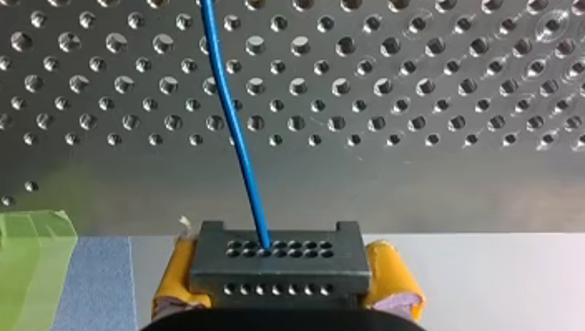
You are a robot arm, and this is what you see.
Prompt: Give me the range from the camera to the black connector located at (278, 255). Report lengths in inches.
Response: 4.8

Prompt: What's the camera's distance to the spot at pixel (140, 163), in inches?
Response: 10.1

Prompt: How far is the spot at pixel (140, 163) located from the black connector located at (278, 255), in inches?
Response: 6.2

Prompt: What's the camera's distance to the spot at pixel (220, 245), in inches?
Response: 4.9

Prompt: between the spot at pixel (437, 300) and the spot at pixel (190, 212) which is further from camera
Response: spot at pixel (437, 300)

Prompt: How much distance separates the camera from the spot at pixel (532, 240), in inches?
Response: 25.4

